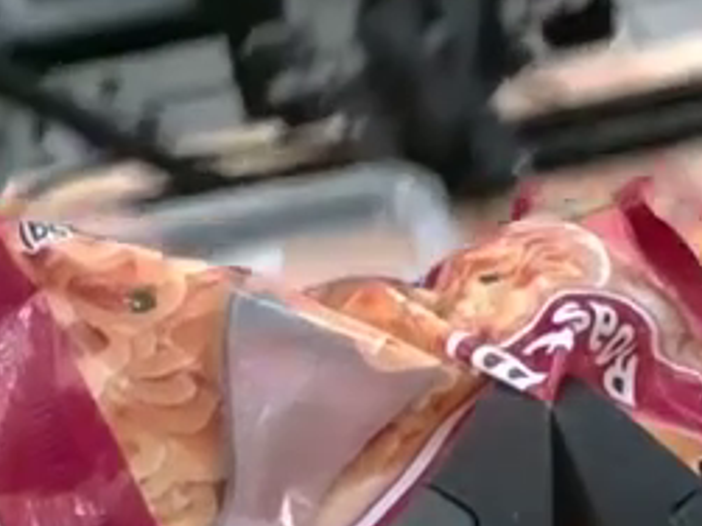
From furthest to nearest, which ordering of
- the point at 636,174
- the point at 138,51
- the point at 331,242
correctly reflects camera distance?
the point at 138,51
the point at 636,174
the point at 331,242

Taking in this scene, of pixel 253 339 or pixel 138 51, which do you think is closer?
pixel 253 339

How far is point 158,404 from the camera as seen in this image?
0.427 feet

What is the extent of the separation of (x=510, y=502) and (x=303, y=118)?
0.444 metres

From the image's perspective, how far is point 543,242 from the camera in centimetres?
13.0

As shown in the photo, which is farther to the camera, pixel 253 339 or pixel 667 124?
pixel 667 124

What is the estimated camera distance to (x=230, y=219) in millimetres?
441

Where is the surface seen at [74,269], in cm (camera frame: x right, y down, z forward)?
(-4.0, 0.1, 13.9)

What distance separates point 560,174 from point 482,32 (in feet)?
0.767

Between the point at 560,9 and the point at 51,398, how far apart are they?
0.394 meters

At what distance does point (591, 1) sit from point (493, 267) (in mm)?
373

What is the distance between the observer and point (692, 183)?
640 mm

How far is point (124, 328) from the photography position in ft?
0.442

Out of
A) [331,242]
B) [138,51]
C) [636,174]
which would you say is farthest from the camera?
[138,51]

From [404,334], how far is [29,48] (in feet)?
3.045

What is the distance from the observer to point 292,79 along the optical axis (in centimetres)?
48.9

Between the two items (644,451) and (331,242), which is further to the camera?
(331,242)

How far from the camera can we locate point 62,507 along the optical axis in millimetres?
128

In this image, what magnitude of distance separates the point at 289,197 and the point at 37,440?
31.2 centimetres

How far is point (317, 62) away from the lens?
47.7cm

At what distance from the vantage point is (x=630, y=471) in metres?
0.077

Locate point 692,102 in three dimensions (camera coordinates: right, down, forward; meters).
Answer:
(0.277, -0.130, 0.709)

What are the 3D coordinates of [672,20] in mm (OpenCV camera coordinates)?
(1085, -815, 2952)
